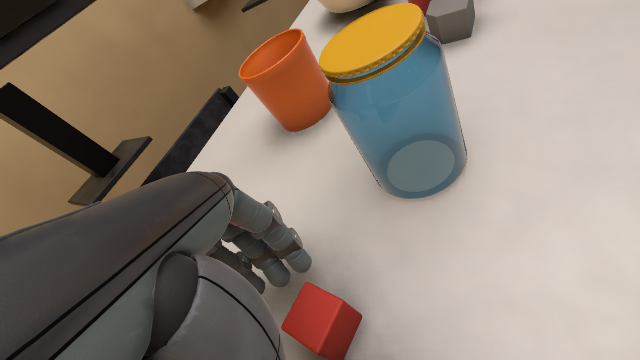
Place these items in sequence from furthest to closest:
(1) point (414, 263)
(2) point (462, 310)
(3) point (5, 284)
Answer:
1. (1) point (414, 263)
2. (2) point (462, 310)
3. (3) point (5, 284)

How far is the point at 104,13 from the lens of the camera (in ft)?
4.39

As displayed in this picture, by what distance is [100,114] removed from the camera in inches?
52.37

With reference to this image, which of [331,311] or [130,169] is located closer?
[331,311]

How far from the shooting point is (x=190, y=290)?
7.9 centimetres

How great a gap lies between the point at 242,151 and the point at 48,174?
124.4cm

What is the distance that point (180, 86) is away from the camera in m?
1.62

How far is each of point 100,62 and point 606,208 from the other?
5.636 feet

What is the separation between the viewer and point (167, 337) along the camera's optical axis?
0.07 m

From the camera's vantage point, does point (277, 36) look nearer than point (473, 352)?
No

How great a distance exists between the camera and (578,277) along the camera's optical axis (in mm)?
157

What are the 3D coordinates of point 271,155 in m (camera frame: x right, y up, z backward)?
(-0.062, 0.031, -0.378)

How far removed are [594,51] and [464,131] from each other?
0.12m

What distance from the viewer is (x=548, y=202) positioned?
187 millimetres

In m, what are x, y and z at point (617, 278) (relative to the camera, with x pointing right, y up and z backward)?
(0.150, -0.050, -0.150)

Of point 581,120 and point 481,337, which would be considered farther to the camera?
point 581,120

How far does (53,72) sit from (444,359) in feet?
5.37

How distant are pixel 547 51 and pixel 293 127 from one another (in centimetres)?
26.5

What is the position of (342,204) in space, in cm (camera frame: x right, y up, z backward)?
(2.0, -2.2, -26.9)

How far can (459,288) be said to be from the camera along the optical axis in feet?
0.60

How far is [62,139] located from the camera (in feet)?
1.85

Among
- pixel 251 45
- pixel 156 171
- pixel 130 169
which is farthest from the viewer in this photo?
pixel 251 45

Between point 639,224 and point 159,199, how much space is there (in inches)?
9.10
